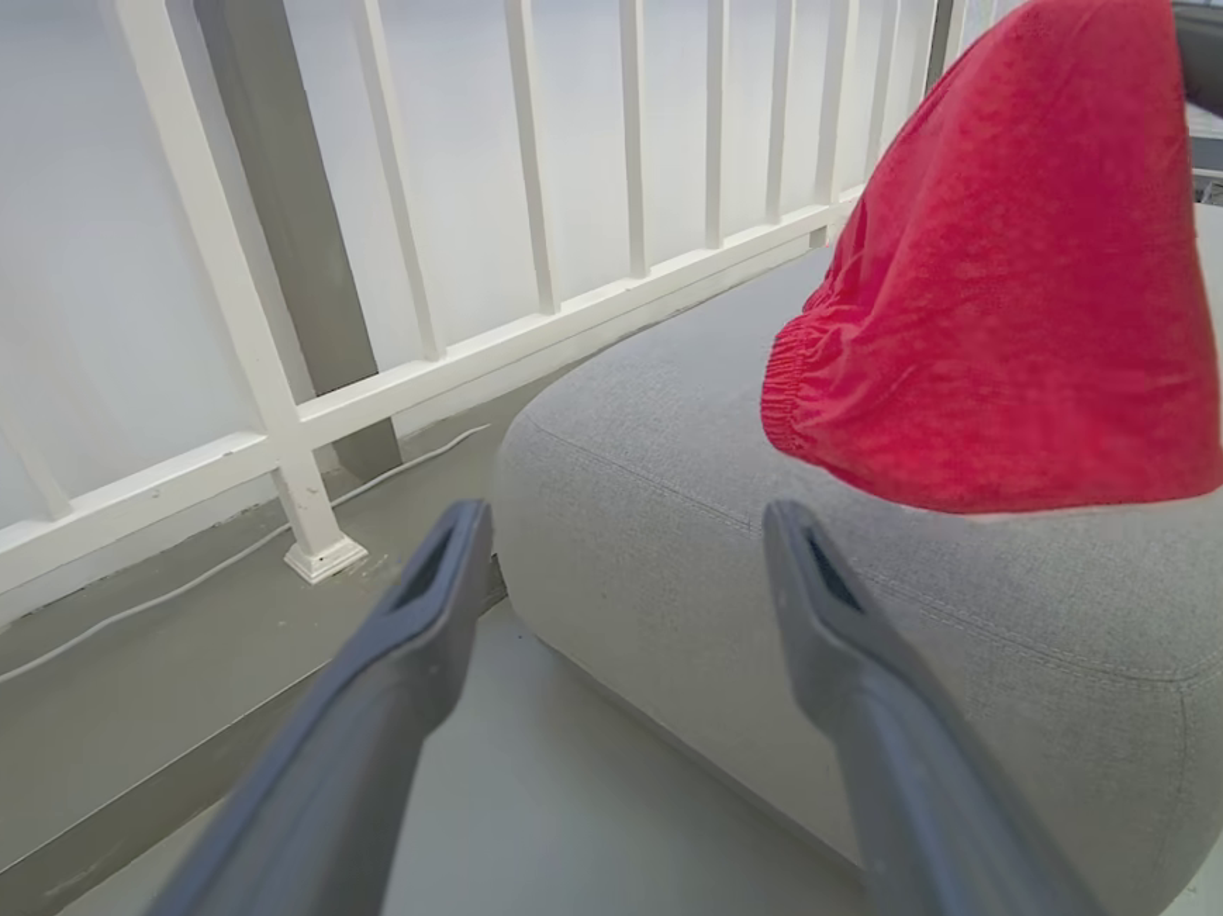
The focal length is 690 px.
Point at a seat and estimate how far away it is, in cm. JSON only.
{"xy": [1088, 616], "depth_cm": 34.3}
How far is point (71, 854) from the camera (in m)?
0.549
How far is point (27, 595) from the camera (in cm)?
75.7
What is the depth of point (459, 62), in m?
0.948
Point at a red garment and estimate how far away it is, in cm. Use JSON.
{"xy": [994, 360], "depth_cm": 20.9}
